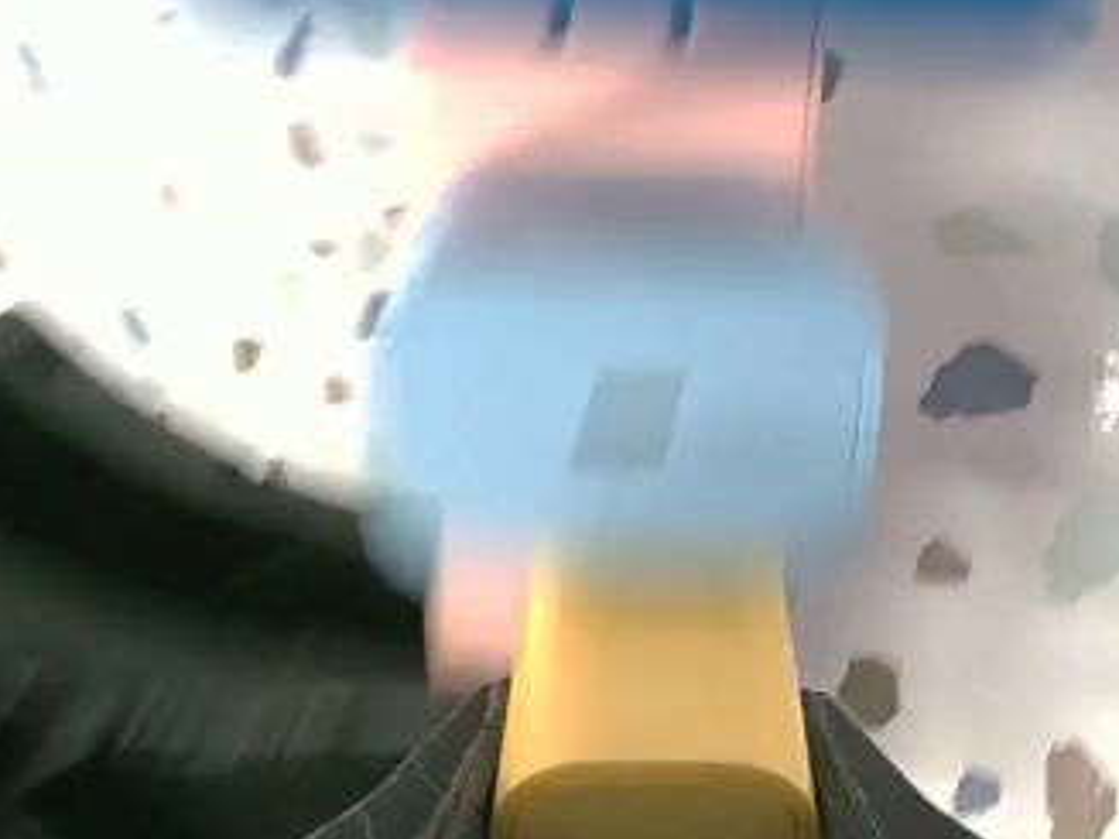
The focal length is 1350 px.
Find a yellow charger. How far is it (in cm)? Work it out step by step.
Pixel: (655, 816)
Edge pixels: (494, 827), (816, 827)
Span in pixels = 816 − 494 = 322 px
True span ≈ 2.7 cm
Depth = focal length × true span ÷ span in pixels = 1350 × 2.7 ÷ 322 = 11.3 cm
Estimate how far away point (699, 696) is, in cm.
11.9
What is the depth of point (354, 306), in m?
0.297
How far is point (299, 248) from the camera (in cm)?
30.4
